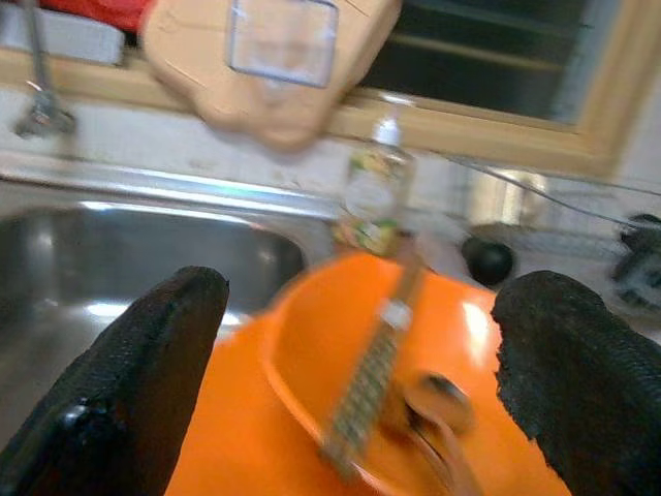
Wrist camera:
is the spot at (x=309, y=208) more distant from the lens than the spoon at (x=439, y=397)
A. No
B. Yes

B

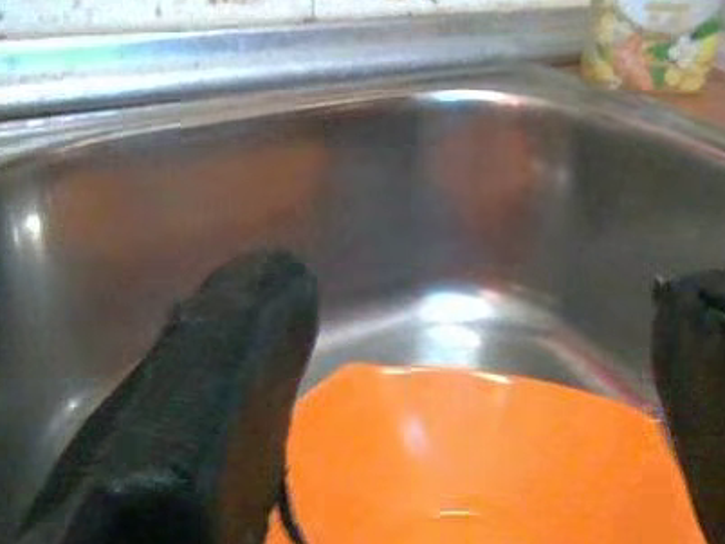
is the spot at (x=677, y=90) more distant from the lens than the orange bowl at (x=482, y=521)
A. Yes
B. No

A

